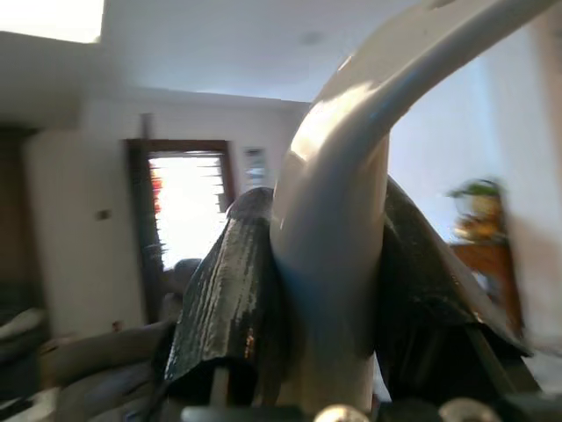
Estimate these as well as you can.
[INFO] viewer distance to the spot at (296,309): 7 centimeters
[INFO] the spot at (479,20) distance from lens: 10 centimeters
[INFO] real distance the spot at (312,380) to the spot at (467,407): 4 centimeters
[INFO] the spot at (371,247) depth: 6 centimeters
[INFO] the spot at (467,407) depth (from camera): 8 centimeters
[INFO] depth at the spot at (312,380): 7 centimeters
